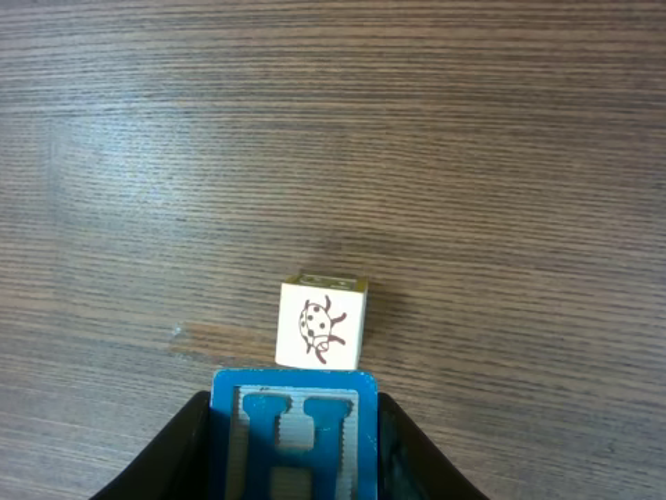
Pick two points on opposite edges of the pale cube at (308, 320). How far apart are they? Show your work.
Actual size: about 3.0 cm
Opposite edges: (278, 318), (362, 325)
Size in the image = sqrt((362 - 278)^2 + (325 - 318)^2) = 84 px
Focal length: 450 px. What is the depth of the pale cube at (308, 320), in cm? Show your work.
Depth = focal length * actual size / size in the image = 450 * 3.0 / 84 = 16.1 cm
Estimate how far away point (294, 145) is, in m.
0.185
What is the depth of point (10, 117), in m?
0.210
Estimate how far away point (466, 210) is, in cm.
17.4
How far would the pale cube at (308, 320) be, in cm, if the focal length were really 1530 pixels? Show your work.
Depth = focal length * actual size / size in the image = 1530 * 3.0 / 84 = 54.6 cm
